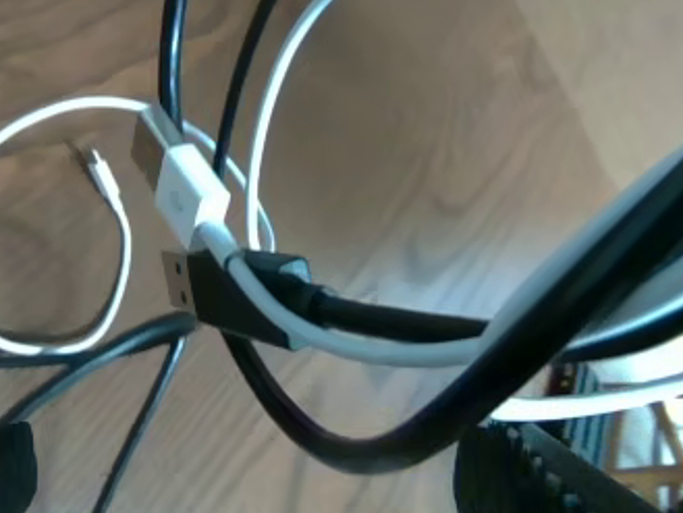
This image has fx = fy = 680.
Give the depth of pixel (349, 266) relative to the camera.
Approximately 43.6 cm.
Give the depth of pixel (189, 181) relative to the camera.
Approximately 17.3 cm.
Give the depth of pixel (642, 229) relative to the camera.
Approximately 10.6 cm.
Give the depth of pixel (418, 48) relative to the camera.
Approximately 59.2 cm.
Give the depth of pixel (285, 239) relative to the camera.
Approximately 39.3 cm.
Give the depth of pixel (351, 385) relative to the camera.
Approximately 40.9 cm.
